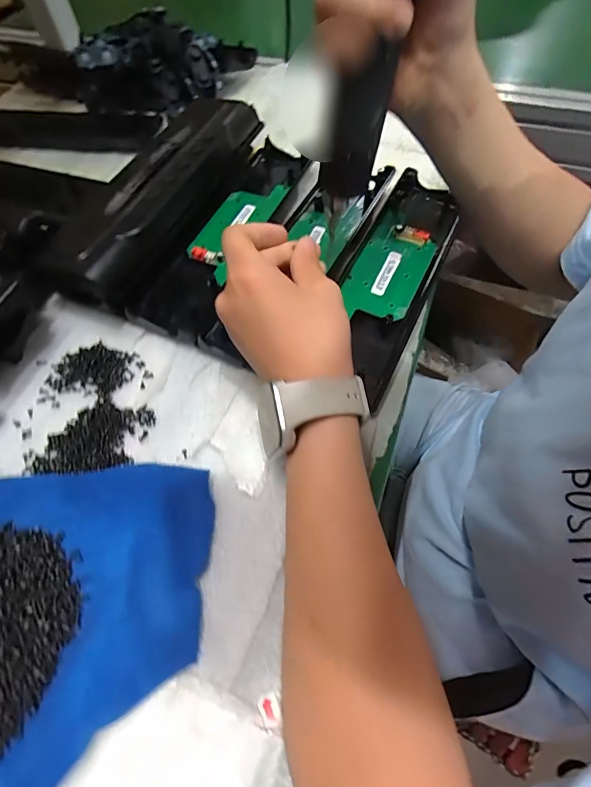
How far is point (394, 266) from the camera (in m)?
0.319
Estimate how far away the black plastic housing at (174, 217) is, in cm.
34.4
